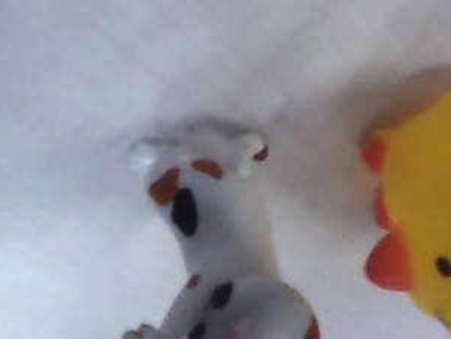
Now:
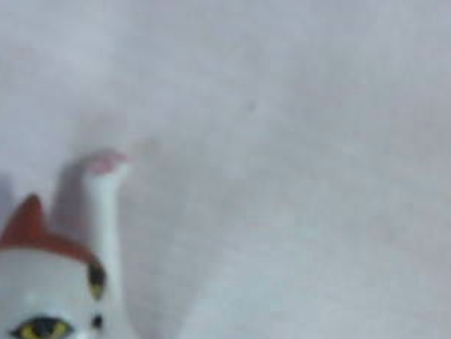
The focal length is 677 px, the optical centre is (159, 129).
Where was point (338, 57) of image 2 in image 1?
out of view
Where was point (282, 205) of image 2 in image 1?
out of view
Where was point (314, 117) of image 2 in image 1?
out of view
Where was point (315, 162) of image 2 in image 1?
out of view
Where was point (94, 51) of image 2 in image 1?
out of view
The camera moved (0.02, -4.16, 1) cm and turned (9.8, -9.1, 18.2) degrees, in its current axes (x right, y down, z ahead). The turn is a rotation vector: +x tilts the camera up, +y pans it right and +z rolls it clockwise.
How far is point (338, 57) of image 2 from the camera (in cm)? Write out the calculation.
Same point in image 1: out of view, so can't triangulate
Depth by eye ≈ 9.6 cm
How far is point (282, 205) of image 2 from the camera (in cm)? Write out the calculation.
Same point in image 1: out of view, so can't triangulate
Depth by eye ≈ 10.3 cm
